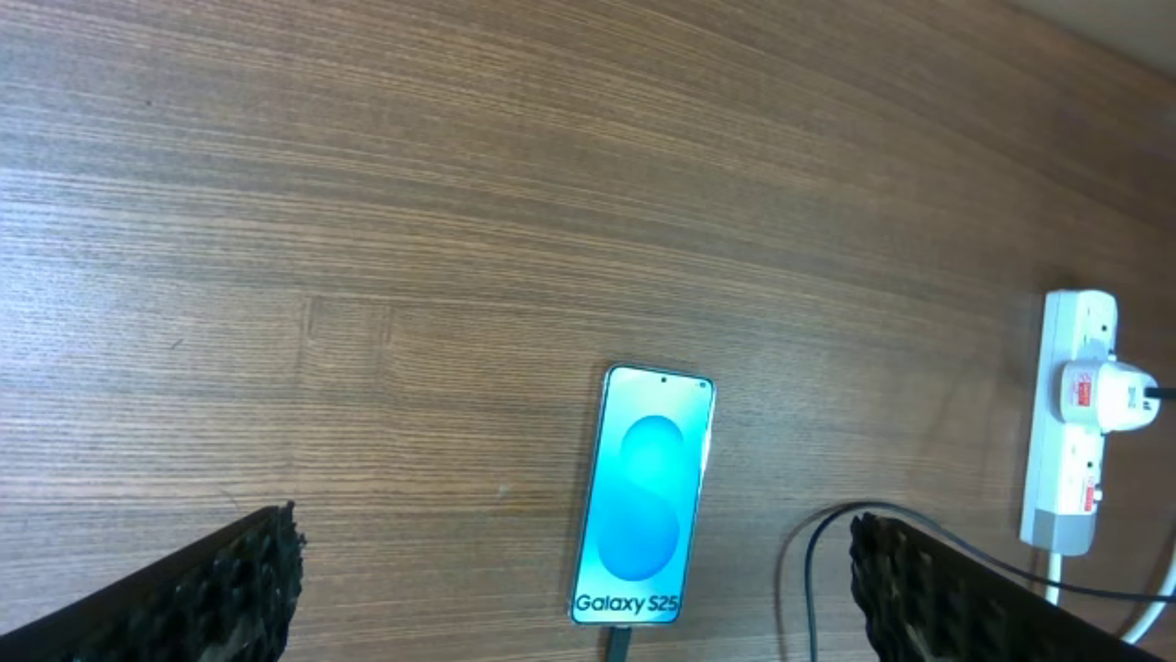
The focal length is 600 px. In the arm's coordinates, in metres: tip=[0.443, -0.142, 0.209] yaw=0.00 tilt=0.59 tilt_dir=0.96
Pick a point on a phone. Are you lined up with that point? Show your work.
Phone: at (658, 403)
Spot straight below the gripper: (429, 403)
Offset right in the image ~ 0.127 m
Offset up in the image ~ -0.002 m
Image right, in the arm's axes = (cos(yaw), sin(yaw)) = (cos(0.00), sin(0.00)) = (1.000, 0.000)
Image up, in the arm's axes = (-sin(yaw), cos(yaw)) = (0.000, 1.000)
Move = offset right * image right + offset up * image up = 0.127 * (1.000, 0.000) + (-0.002) * (0.000, 1.000) = (0.127, -0.002) m
Goal = tip + move = (0.443, -0.142) + (0.127, -0.002) = (0.570, -0.144) m
Distance to move = sqrt(0.127**2 + (-0.002)**2) = 0.127 m
Lined up (within 0.02 m)? 0.127 >= 0.02, so no
